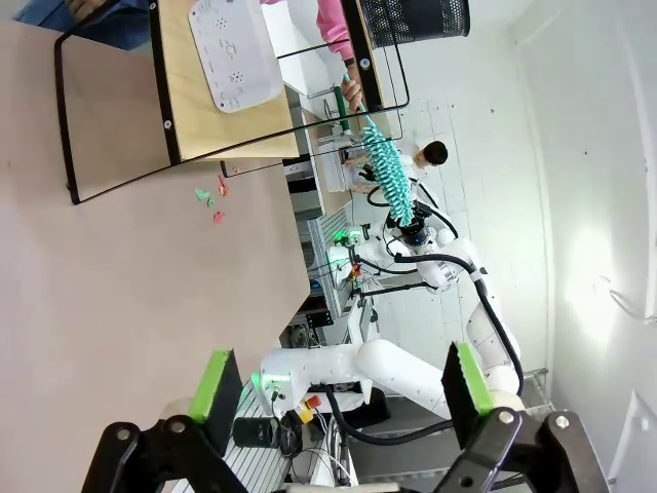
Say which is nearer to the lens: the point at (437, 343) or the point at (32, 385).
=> the point at (32, 385)
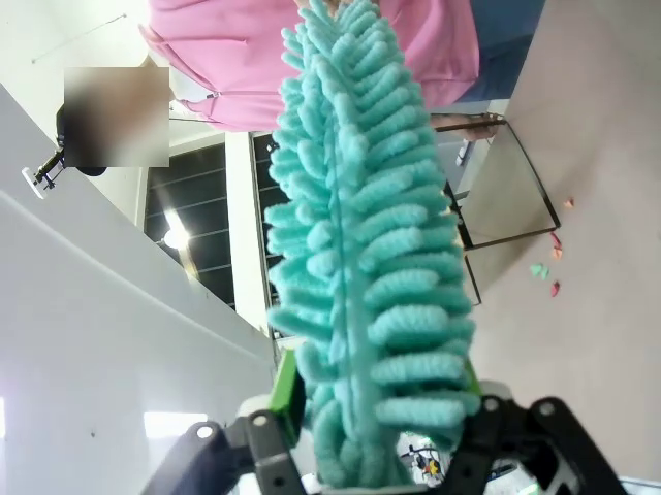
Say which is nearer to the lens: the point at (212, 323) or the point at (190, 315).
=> the point at (190, 315)
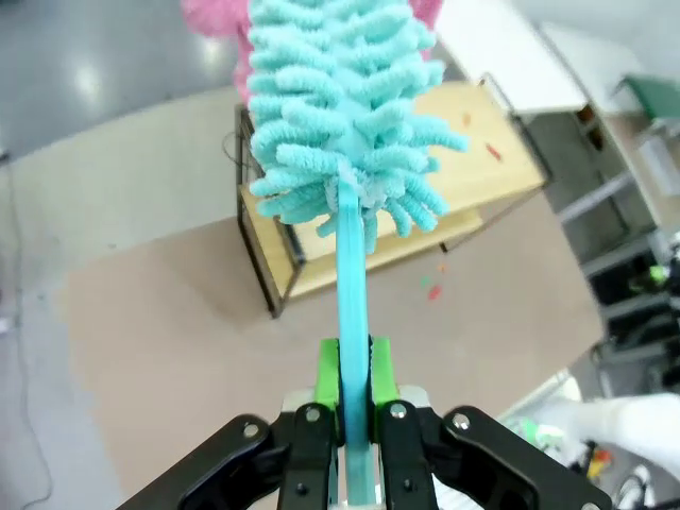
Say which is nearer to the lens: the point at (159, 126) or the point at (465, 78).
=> the point at (465, 78)
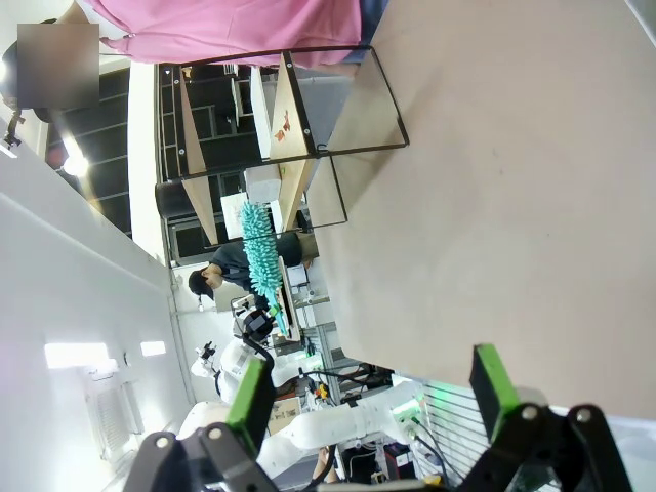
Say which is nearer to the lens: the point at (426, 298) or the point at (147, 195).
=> the point at (426, 298)
